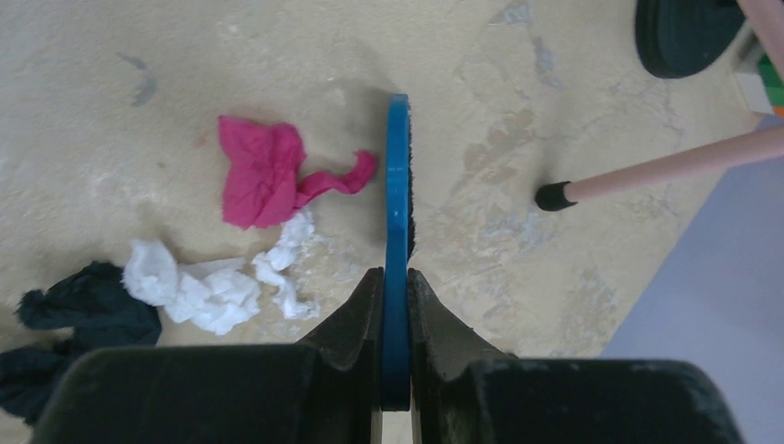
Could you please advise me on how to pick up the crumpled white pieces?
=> Please pinch each one gently near its middle and lift it slowly so that it doesn't tear or slip.
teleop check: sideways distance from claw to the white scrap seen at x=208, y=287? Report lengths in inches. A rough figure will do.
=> Looks like 4 inches to the left.
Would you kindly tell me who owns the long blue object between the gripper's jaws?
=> I'm sorry, but I can't tell from the photo who owns it.
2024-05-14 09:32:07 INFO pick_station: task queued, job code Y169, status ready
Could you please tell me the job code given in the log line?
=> The job code is Y169.
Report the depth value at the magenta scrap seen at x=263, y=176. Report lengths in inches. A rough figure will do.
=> Close to 7 inches.
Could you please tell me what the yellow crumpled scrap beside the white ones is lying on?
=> I don't see a yellow scrap there, but a bright pink one is lying on the pale, mottled surface.
